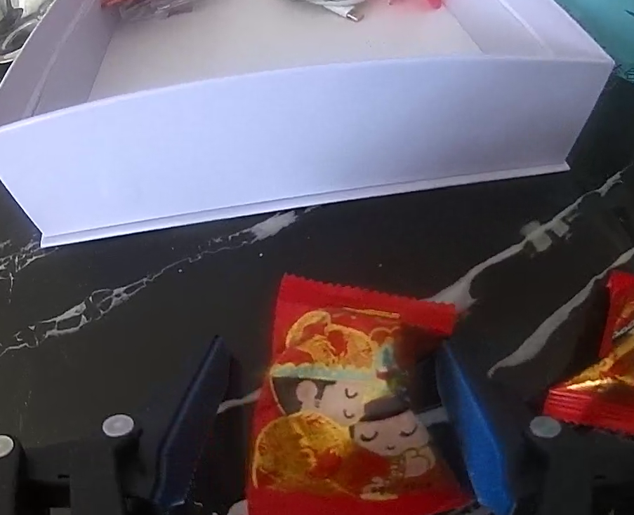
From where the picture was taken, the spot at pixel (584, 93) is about 0.128 m away.
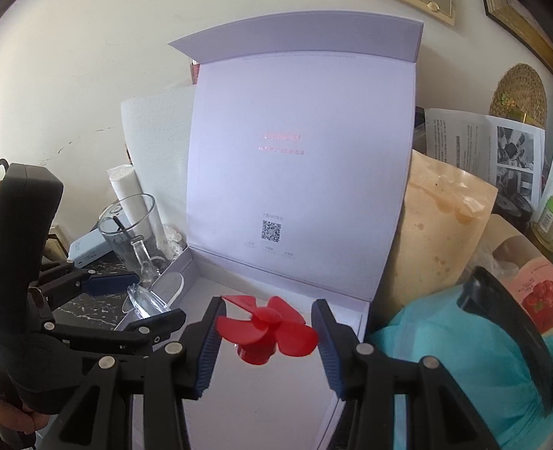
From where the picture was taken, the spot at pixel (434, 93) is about 0.353 m away.
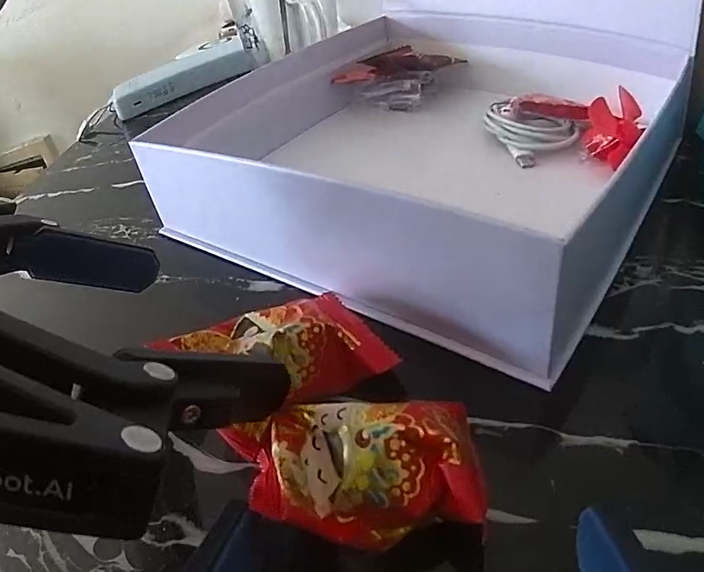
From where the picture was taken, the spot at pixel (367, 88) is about 0.340 m away.
